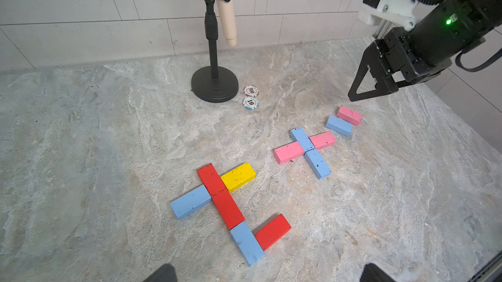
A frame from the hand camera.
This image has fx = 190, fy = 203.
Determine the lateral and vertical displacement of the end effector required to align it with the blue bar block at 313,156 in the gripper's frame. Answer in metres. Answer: You'd move 0.093 m right and 0.095 m down.
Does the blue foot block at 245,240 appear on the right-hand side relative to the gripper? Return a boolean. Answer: False
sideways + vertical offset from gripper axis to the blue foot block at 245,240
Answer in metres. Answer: Move 0.038 m left and 0.159 m down.
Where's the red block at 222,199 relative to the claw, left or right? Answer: Looks like left.
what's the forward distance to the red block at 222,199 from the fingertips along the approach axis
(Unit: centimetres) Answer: Roughly 20.8 cm.
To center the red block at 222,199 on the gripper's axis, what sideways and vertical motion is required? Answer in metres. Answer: You'd move 0.081 m left and 0.121 m down.
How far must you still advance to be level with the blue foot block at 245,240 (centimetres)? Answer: 15.9 cm more.
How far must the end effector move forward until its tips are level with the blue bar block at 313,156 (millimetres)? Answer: 310 mm from the fingertips.
